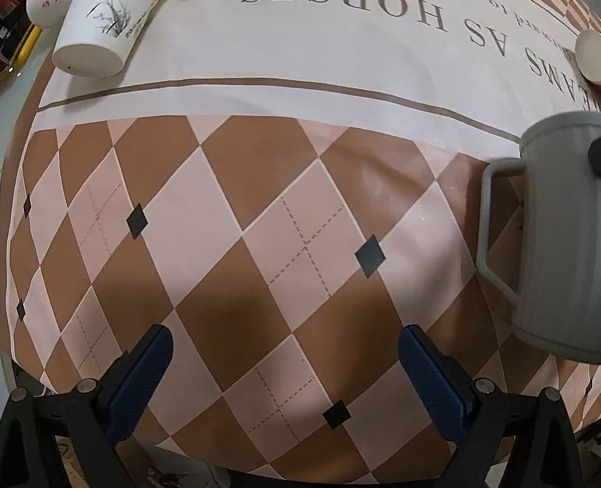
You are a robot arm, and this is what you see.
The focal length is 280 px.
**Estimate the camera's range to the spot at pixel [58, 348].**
0.135 metres.

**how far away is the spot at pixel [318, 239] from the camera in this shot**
0.134 metres.

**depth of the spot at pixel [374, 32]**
0.136 metres.

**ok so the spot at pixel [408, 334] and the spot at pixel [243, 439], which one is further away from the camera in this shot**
The spot at pixel [243, 439].

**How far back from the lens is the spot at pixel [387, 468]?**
0.127 metres.

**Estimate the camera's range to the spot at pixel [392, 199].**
0.134 metres.

